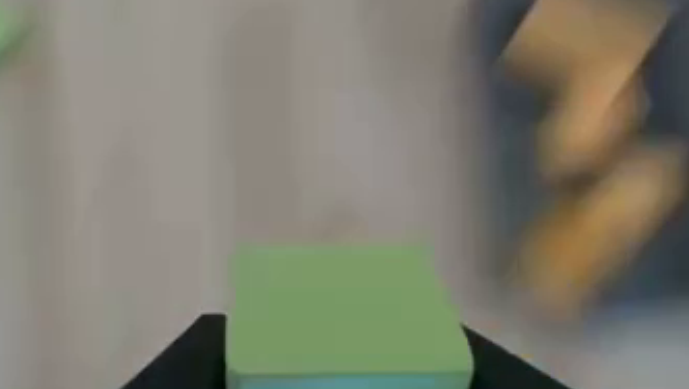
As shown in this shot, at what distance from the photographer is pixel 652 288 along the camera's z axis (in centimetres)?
36.5

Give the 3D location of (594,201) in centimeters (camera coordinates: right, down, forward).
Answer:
(12.5, 0.4, 35.5)

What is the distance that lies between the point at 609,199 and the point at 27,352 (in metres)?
0.311

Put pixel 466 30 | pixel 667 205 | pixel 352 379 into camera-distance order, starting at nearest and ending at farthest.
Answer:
pixel 352 379, pixel 667 205, pixel 466 30

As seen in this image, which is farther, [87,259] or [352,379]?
[87,259]

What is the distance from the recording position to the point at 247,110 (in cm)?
37.8

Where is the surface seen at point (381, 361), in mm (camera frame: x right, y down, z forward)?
(4, 20, 81)

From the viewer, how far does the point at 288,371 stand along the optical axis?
7.9 centimetres

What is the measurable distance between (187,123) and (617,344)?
26.2 centimetres

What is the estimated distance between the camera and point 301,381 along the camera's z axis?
7.9 cm

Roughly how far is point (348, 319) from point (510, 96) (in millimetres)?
315

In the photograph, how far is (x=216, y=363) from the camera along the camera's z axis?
8.1 cm

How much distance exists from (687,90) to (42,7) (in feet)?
1.208

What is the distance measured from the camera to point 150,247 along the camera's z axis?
360 millimetres

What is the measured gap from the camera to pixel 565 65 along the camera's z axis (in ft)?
1.174

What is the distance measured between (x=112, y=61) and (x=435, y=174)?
0.194 meters

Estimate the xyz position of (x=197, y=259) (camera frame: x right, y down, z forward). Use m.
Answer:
(-0.081, 0.036, 0.360)

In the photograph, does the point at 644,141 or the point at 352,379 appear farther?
the point at 644,141

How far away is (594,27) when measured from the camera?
357 mm

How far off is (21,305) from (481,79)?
0.926 feet

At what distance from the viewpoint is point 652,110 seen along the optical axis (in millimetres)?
388

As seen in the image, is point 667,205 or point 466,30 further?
point 466,30

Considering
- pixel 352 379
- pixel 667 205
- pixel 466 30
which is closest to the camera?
pixel 352 379
